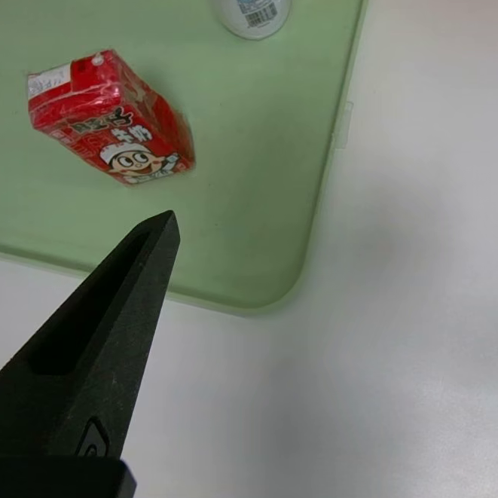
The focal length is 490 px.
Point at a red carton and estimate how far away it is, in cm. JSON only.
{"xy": [97, 109], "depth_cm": 22.8}
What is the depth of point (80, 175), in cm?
31.8
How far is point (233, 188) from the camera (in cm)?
30.4
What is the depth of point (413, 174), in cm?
29.3
